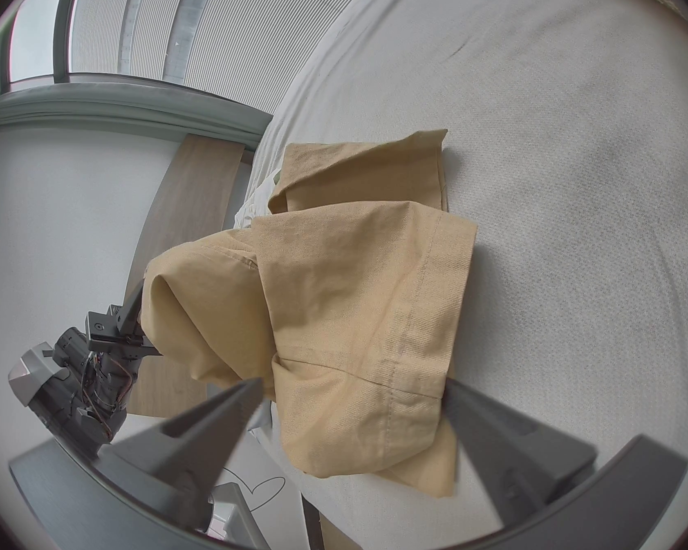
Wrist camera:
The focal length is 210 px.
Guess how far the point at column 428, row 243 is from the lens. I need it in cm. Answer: 9.1 cm.
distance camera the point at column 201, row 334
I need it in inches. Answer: 5.3 in.
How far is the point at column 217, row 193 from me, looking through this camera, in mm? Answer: 997 mm.
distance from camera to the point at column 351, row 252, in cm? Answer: 12.4 cm.
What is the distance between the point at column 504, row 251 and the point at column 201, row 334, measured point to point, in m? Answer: 0.199 m.
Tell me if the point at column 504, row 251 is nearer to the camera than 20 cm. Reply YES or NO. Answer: YES.
